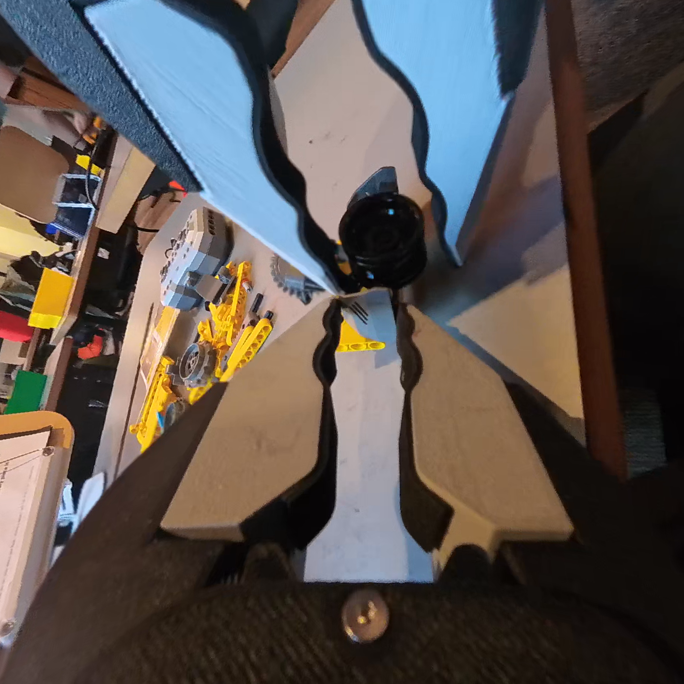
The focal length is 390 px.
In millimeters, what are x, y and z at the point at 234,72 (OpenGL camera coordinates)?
(-21, 55, -83)

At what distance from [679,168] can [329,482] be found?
0.783 ft

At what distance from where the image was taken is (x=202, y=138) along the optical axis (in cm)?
9.5

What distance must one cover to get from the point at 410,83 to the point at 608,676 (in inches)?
4.13

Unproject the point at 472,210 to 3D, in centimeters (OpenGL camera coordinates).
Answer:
(4.0, 4.0, -11.5)

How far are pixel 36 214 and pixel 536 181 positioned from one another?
207.3cm

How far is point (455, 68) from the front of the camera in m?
0.081

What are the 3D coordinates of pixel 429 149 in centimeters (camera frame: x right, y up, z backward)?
(2.3, 4.8, -9.7)

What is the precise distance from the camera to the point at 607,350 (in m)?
0.118

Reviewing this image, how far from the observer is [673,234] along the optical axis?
7.40 inches

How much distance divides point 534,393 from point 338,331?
66 mm

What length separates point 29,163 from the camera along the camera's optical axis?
5.520 feet

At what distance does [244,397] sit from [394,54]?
0.080m

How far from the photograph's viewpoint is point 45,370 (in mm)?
1965

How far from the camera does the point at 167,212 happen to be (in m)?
4.140

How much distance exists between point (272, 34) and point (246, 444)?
44.6cm

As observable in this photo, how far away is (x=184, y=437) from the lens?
0.082 meters

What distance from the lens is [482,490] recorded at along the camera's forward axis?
0.222 feet
